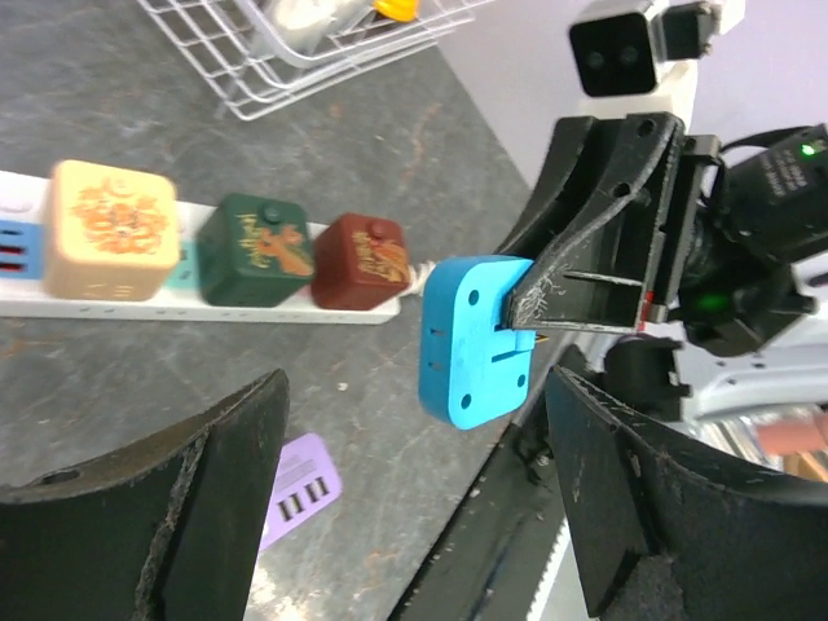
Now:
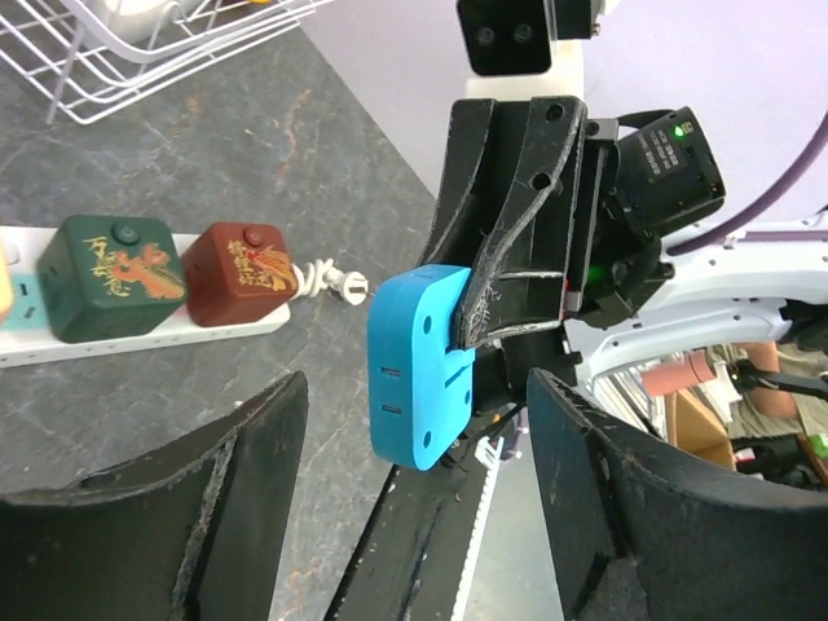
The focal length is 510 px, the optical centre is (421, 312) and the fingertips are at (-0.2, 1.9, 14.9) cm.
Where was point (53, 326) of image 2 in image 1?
[202, 288]
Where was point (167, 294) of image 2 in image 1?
[298, 271]
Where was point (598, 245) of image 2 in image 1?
[718, 269]
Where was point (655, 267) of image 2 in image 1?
[785, 296]
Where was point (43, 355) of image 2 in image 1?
[190, 313]
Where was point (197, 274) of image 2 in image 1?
[323, 259]
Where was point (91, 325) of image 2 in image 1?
[232, 290]
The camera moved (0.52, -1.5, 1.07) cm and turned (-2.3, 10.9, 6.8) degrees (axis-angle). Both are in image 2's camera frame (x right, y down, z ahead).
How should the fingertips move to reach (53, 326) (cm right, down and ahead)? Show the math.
Match in image 1: (202, 288)
Lens distortion: small
Without the rotation = (202, 288) rotated by (2.3, -10.9, -6.8) degrees = (72, 299)
Parallax in y = 299 - 326 = -27 px
Pixels from centre = 299 - 312 = -13 px
Depth = (focal length * move down - pixels from centre * move ahead) / parallax = (510 * (-1.5) - (-13) * 1.07) / (-27) = (-765 - (-13.91)) / (-27) = -751.09 / (-27) = 27.8 cm
Right of the camera ~ -20.3 cm
Down from the camera ~ 0.8 cm
Offset = (right, down, depth) - fingertips = (-20.3, 0.8, 27.8) - (-0.2, 1.9, 14.9) = (-20.1, -1.1, 12.9) cm
Between the fingers? no
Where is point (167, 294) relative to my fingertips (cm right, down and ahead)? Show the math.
Match in image 1: (298, 271)
Lens distortion: small
Without the rotation = (298, 271) rotated by (2.3, -10.9, -6.8) degrees = (183, 269)
Parallax in y = 269 - 294 = -25 px
Pixels from centre = 269 - 312 = -43 px
Depth = (focal length * move down - pixels from centre * move ahead) / parallax = (510 * (-1.5) - (-43) * 1.07) / (-25) = (-765 - (-46.01)) / (-25) = -718.99 / (-25) = 28.8 cm
Right of the camera ~ -14.5 cm
Down from the camera ~ -1.0 cm
Offset = (right, down, depth) - fingertips = (-14.5, -1.0, 28.8) - (-0.2, 1.9, 14.9) = (-14.3, -2.9, 13.9) cm
Between the fingers? no
